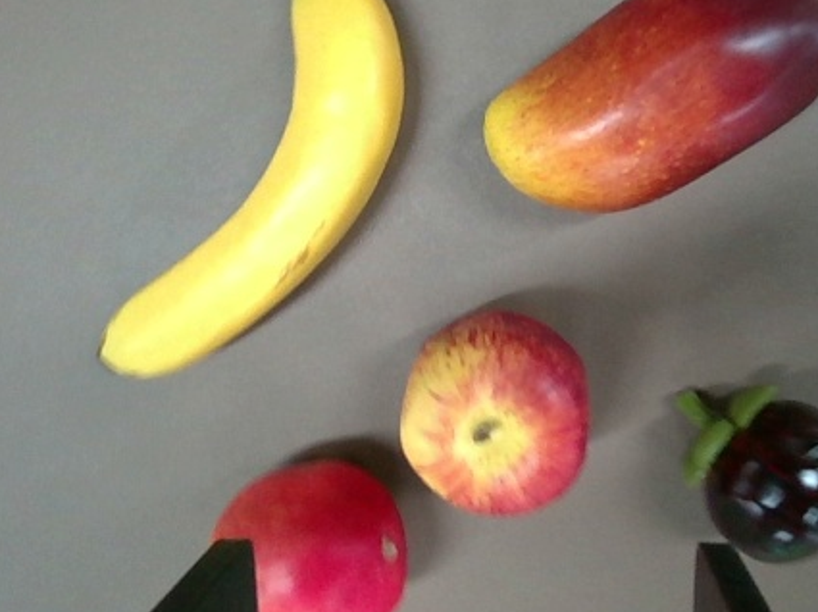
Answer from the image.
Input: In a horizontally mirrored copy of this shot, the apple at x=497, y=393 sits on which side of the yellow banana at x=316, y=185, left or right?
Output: left
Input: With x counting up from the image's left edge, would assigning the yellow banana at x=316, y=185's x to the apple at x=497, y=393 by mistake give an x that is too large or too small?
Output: too small
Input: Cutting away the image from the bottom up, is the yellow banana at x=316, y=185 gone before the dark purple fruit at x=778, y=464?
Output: no
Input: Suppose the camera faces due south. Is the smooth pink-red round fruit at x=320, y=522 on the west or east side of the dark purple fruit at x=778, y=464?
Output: east
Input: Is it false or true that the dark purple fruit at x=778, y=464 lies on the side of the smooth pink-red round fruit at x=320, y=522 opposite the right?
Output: false
